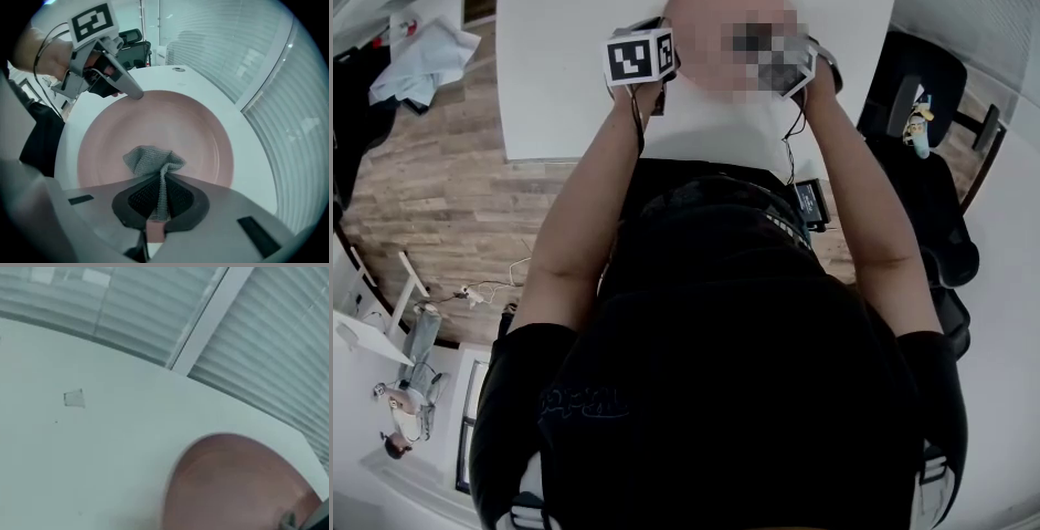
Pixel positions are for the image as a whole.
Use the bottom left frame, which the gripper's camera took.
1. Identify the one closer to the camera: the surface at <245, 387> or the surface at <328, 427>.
the surface at <245, 387>
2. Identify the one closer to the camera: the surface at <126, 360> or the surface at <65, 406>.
the surface at <65, 406>
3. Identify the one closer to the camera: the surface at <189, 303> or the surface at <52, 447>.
the surface at <52, 447>
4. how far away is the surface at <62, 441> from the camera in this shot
roughly 5.7 in
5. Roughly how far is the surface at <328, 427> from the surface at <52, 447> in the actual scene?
roughly 26.1 in
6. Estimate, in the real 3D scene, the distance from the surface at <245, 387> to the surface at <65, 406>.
roughly 13.7 in
